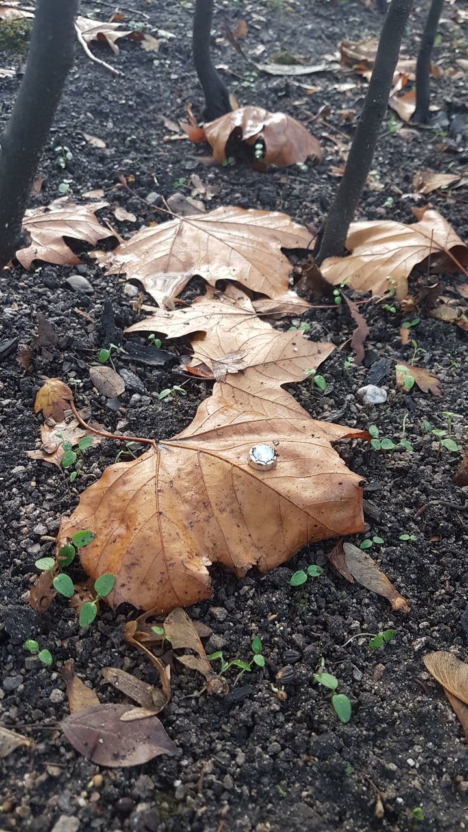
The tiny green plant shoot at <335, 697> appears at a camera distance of 0.346 meters.
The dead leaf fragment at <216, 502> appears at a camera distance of 0.384 meters.
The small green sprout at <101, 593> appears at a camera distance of 0.359 meters.
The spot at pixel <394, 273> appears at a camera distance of 0.551 meters.
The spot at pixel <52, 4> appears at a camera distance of 0.389 meters.
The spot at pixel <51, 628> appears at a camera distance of 0.364 meters.
